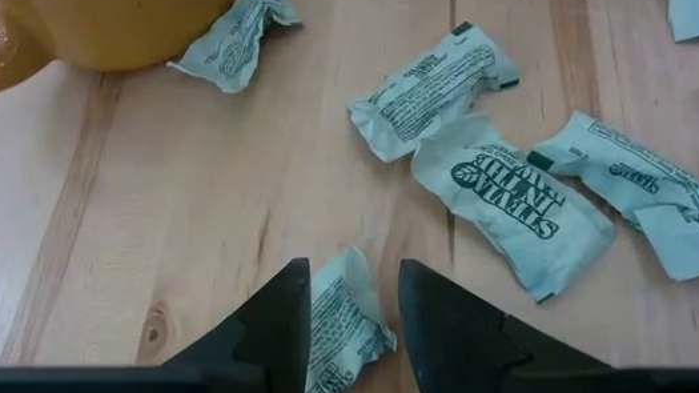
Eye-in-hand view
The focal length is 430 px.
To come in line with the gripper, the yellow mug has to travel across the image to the right.
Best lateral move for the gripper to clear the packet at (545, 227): left.
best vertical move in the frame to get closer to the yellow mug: up
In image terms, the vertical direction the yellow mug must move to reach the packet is down.
